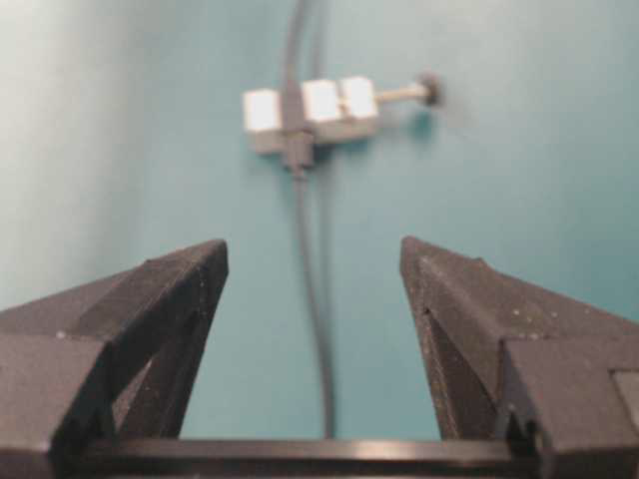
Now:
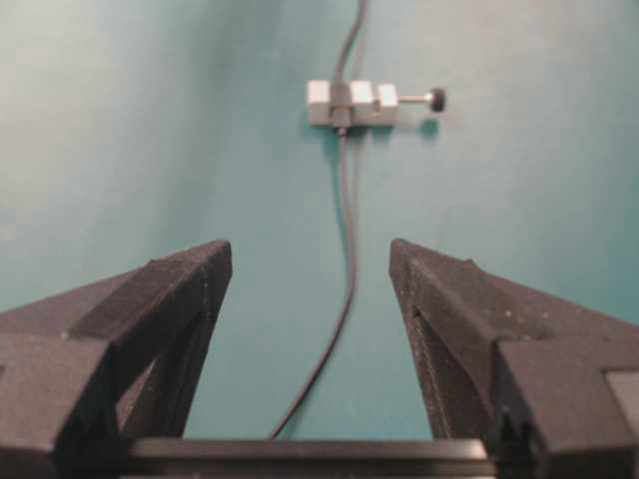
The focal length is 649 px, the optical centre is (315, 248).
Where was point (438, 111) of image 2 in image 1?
[434, 105]
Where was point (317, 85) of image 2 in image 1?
[260, 101]
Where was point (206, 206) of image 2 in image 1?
hidden
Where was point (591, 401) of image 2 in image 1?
on the gripper
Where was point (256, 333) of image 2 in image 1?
out of view
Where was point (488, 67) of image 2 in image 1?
[499, 5]
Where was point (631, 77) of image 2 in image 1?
out of view
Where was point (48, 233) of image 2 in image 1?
out of view
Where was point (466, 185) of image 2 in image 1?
[482, 221]
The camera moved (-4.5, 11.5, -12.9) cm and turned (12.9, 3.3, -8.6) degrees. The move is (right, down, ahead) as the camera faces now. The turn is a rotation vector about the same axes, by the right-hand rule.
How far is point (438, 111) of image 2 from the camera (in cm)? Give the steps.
In image 1: (434, 105)
Lens distortion: small
With the camera's turn undone = (434, 105) rotated by (-12.9, -3.3, 8.6) degrees = (402, 269)
Shift in y = 269 - 111 = 158 px
Pixels from centre = 269 - 248 = 21 px
Depth = (focal length * move down - pixels from centre * move ahead) / shift = (649 * 11.5 - 21 * (-12.9)) / 158 = (7463.5 - (-270.9)) / 158 = 7734.4 / 158 = 49.0 cm
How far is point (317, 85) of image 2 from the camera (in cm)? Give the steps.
In image 1: (260, 101)
Lens distortion: small
With the camera's turn undone = (260, 101) rotated by (-12.9, -3.3, 8.6) degrees = (235, 239)
Shift in y = 239 - 85 = 154 px
Pixels from centre = 239 - 248 = -9 px
Depth = (focal length * move down - pixels from centre * move ahead) / shift = (649 * 11.5 - (-9) * (-12.9)) / 154 = (7463.5 - 116.1) / 154 = 7347.4 / 154 = 47.7 cm
